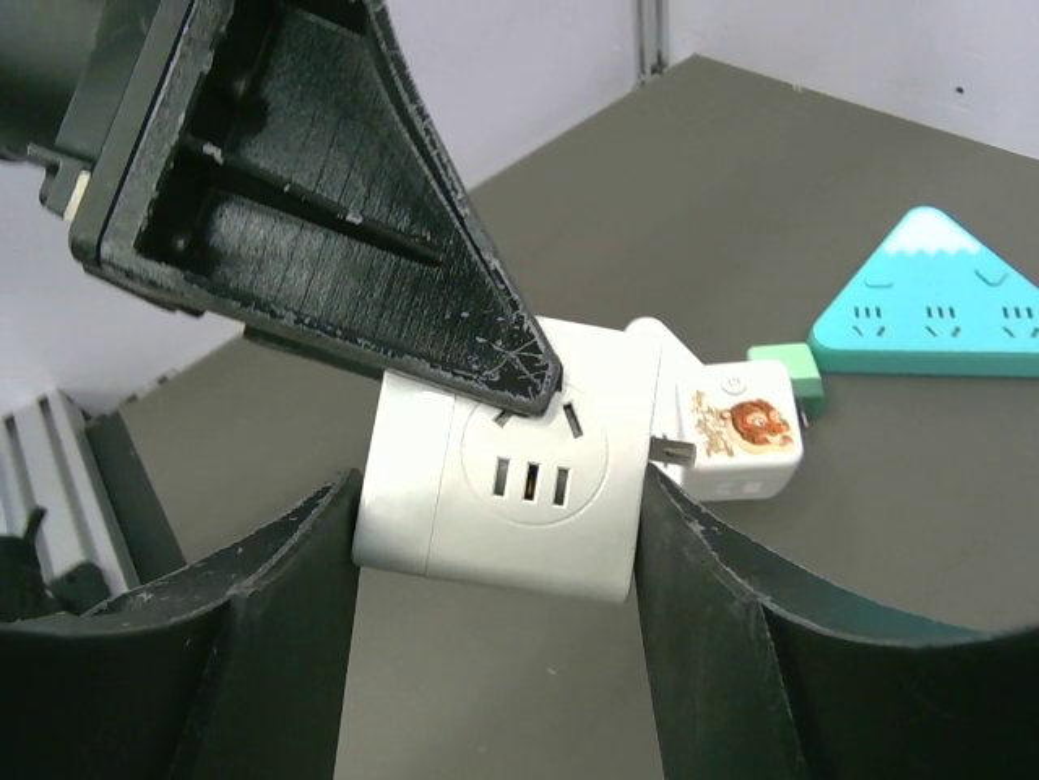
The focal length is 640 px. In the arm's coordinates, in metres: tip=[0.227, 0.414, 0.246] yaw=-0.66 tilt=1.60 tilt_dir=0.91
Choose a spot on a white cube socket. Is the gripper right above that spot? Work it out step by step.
White cube socket: pixel (481, 494)
Where the gripper would land: (503, 481)
Gap right in the image ≈ -0.002 m
Gap up in the image ≈ -0.013 m
Image right, in the arm's axes = (cos(yaw), sin(yaw)) = (cos(-0.66), sin(-0.66)) = (0.790, -0.613)
Image up, in the arm's axes = (-sin(yaw), cos(yaw)) = (0.613, 0.790)
Move = gap right * image right + gap up * image up = -0.002 * (0.790, -0.613) + (-0.013) * (0.613, 0.790) = (-0.010, -0.009) m
New position = tip + move = (0.227, 0.414) + (-0.010, -0.009) = (0.217, 0.405) m
Length of the move = sqrt((-0.010)^2 + (-0.009)^2) = 0.013 m
Lined up (within 0.02 m)? 0.013 < 0.02, so yes
